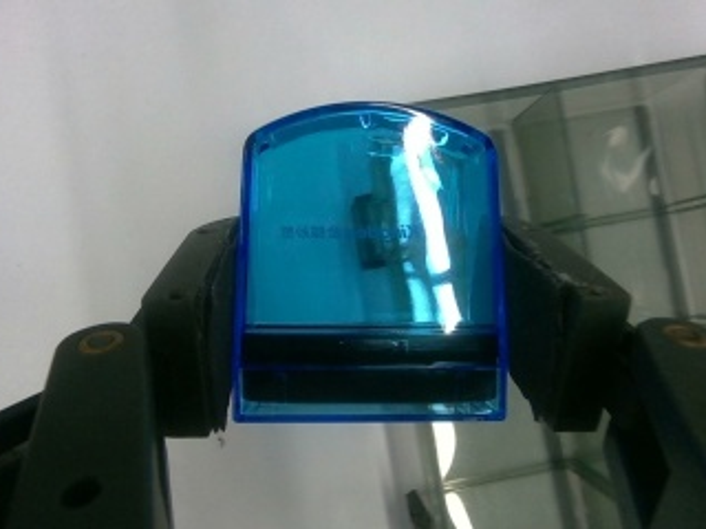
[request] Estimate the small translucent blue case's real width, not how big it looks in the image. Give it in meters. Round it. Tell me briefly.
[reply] The small translucent blue case is roughly 0.05 m across.
